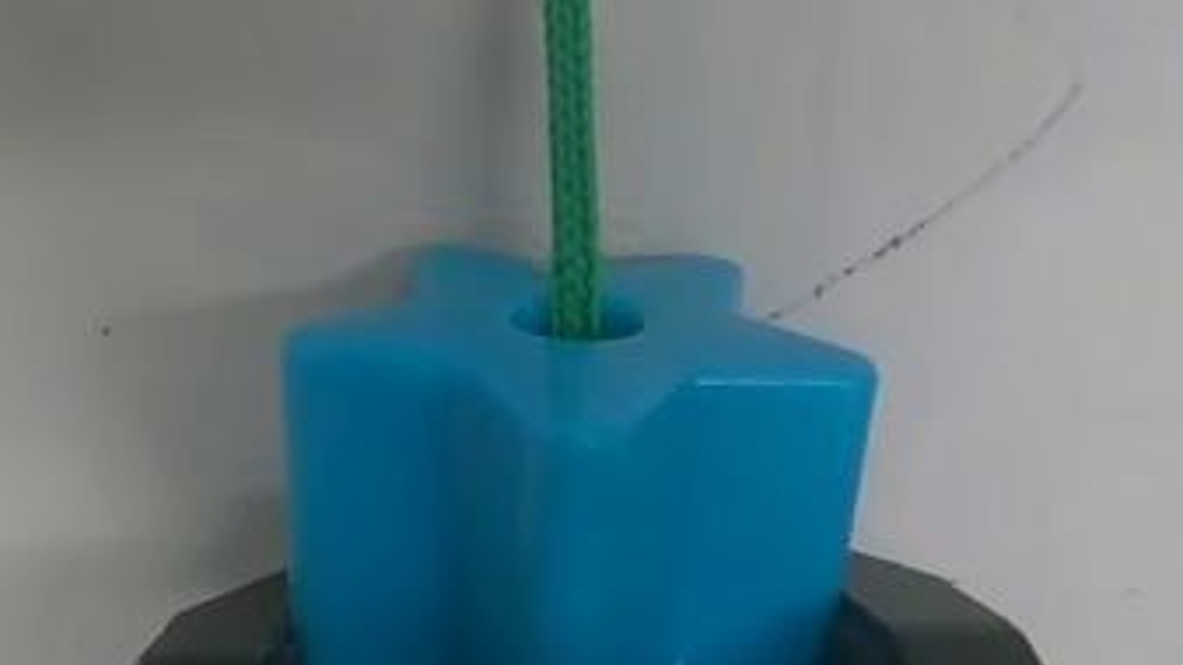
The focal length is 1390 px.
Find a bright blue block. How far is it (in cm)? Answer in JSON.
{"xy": [572, 547], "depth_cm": 7.2}
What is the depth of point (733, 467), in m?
0.077
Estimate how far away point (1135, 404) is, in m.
0.094
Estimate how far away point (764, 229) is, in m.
0.091
